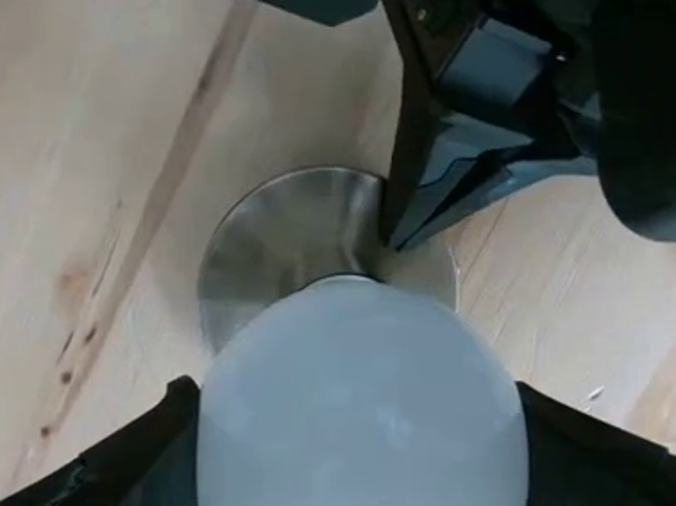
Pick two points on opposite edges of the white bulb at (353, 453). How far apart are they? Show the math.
Actual size ≈ 5.2 cm
Edges: (199, 453), (524, 453)
Size in the image = 524 - 199 = 325 px
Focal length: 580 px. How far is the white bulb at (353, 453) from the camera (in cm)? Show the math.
Distance from the camera = focal length × actual size / size in the image = 580 × 5.2 / 325 = 9.3 cm
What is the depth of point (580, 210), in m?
0.23
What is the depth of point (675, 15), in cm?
10.0
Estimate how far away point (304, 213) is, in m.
0.23
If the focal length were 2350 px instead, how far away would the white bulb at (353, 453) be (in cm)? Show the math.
Distance from the camera = focal length × actual size / size in the image = 2350 × 5.2 / 325 = 37.6 cm
